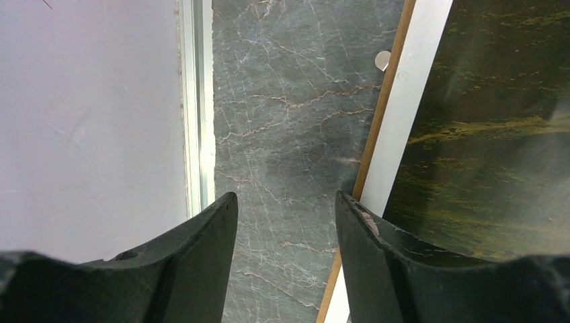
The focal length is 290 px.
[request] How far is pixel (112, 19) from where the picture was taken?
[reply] Close to 19.8 cm.
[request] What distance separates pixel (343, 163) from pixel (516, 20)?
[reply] The distance is about 8.5 cm.
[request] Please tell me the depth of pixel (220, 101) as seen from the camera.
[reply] Roughly 17.6 cm from the viewpoint.
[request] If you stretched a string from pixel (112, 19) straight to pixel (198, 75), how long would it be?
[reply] I get 6.9 cm.
